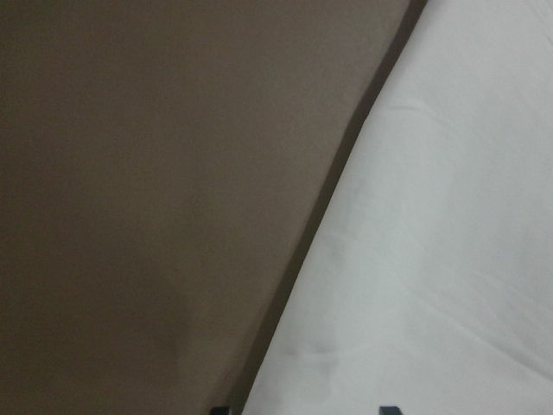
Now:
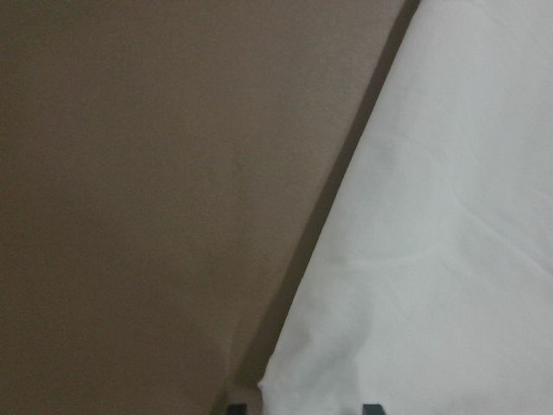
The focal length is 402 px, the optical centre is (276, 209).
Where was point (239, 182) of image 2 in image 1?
[205, 236]
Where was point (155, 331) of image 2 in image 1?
[122, 380]
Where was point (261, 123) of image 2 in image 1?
[227, 179]
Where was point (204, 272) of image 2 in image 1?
[170, 323]
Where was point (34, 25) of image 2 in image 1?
[11, 93]
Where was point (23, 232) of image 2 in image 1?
out of view
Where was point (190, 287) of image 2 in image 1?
[156, 337]
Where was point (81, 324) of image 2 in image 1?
[51, 376]
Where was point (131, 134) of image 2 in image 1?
[102, 193]
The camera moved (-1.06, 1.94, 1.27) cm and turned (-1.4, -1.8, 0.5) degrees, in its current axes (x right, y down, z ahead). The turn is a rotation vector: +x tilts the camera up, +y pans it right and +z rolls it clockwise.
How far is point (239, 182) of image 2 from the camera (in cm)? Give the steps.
In image 1: (205, 236)
Lens distortion: small
Corrected for the turn = (205, 236) rotated by (1.4, 1.8, -0.5) degrees = (218, 227)
Disparity in y = 227 - 182 = 45 px
Pixels from centre = 227 - 209 = 18 px
Depth = (focal length * move down - pixels from centre * move ahead) / disparity = (402 * 1.94 - 18 * 1.27) / 45 = (779.88 - 22.86) / 45 = 757.02 / 45 = 16.8 cm
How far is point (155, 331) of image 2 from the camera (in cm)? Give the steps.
In image 1: (122, 380)
Lens distortion: small
Corrected for the turn = (122, 380) rotated by (1.4, 1.8, -0.5) degrees = (139, 368)
Disparity in y = 368 - 331 = 37 px
Pixels from centre = 368 - 209 = 159 px
Depth = (focal length * move down - pixels from centre * move ahead) / disparity = (402 * 1.94 - 159 * 1.27) / 37 = (779.88 - 201.93) / 37 = 577.95 / 37 = 15.6 cm
